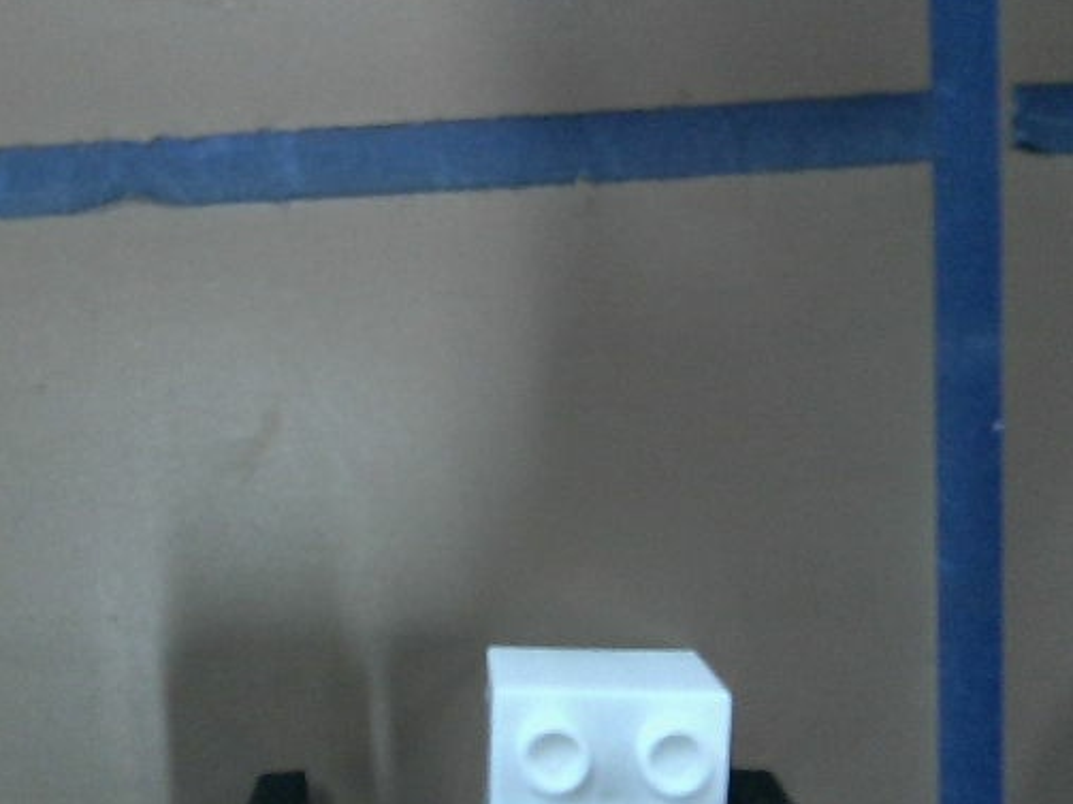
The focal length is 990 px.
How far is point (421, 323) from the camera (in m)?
0.150
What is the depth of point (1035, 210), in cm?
14.9
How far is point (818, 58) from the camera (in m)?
0.147
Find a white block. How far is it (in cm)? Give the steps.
Position in the image: (609, 741)
Edge pixels: (489, 780), (725, 784)
Size in pixels = √((725 − 489)² + (784 − 780)²) = 236 px
Actual size ≈ 3.3 cm
Depth = focal length × actual size / size in pixels = 990 × 3.3 / 236 = 13.8 cm
